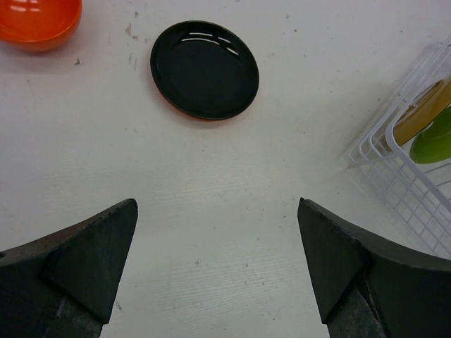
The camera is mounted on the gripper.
Operator: Suppose the lime green plate located at (431, 146) and a cup placed at the exact middle of the image trade positions. Which way does the lime green plate located at (431, 146) travel, right or left?
Robot: left
Operator: If the photo were mistakenly rotated 180 degrees and then flipped left-to-right, which side of centre would the orange-red bowl located at (33, 24) be on, right or left?
Robot: left
